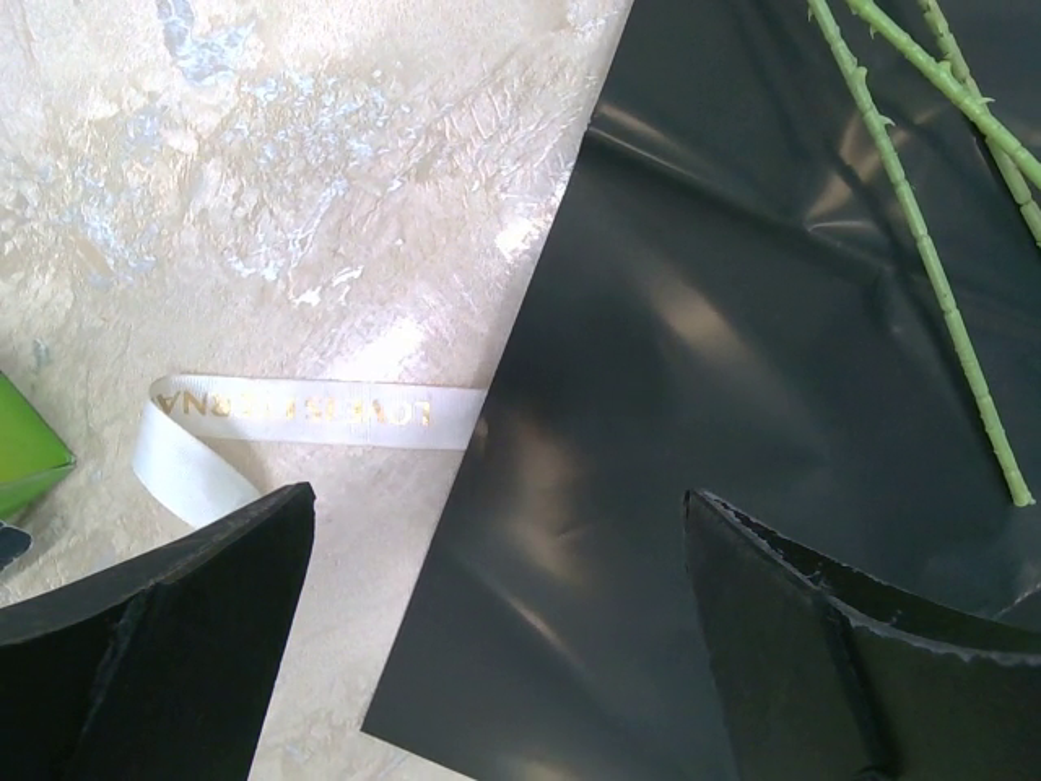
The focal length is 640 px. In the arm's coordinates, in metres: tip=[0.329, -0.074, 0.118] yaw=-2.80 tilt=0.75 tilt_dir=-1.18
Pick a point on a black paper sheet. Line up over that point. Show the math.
Black paper sheet: at (727, 332)
Going straight down, the gripper lands at: (516, 432)
Gap right in the image ≈ 0.081 m
Gap up in the image ≈ 0.040 m
Image right, in the arm's axes = (cos(yaw), sin(yaw)) = (cos(-2.80), sin(-2.80)) = (-0.942, -0.335)
Image up, in the arm's axes = (-sin(yaw), cos(yaw)) = (0.335, -0.942)
Move = gap right × image right + gap up × image up = 0.081 × (-0.942, -0.335) + 0.040 × (0.335, -0.942) = (-0.063, -0.065) m
Goal = tip + move = (0.329, -0.074) + (-0.063, -0.065) = (0.266, -0.139) m
Distance to move = √((-0.063)² + (-0.065)²) = 0.091 m
Lined up to begin with (within 0.02 m)? 0.091 ≥ 0.02, so no
